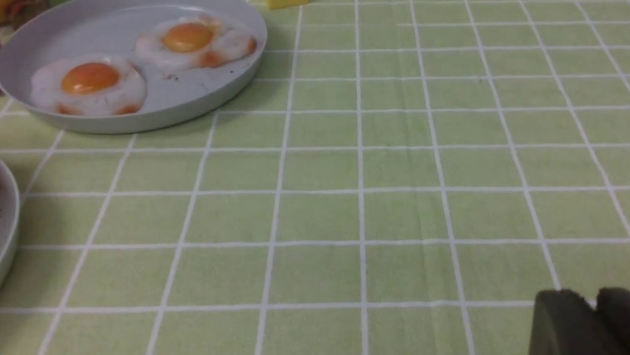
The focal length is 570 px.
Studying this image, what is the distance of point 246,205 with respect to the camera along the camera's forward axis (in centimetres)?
32.4

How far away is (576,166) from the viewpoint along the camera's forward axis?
335mm

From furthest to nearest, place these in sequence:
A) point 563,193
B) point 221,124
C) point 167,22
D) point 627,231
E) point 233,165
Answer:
1. point 167,22
2. point 221,124
3. point 233,165
4. point 563,193
5. point 627,231

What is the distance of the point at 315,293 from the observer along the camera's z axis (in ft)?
0.906

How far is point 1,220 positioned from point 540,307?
0.994 feet

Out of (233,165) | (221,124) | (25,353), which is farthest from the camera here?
(221,124)

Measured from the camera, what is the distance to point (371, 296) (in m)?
0.274

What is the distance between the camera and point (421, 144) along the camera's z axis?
1.170ft

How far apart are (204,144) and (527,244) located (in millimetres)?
204

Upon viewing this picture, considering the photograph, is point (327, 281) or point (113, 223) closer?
point (327, 281)

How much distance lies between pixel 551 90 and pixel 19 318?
1.149ft

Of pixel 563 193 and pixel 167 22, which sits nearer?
pixel 563 193

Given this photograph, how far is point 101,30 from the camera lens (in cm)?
47.4

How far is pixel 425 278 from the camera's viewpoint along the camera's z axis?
28.0 centimetres

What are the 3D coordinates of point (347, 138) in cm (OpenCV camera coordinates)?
(2.1, -2.5, 36.4)

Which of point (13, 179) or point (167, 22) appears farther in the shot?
point (167, 22)

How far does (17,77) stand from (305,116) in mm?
203

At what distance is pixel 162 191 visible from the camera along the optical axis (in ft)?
1.102

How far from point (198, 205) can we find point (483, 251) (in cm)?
15.8

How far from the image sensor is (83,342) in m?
0.265

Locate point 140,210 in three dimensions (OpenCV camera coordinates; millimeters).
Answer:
(-97, 19, 325)

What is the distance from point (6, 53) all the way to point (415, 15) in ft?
1.020

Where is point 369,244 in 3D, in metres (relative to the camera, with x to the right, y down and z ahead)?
(0.029, 0.035, 0.298)
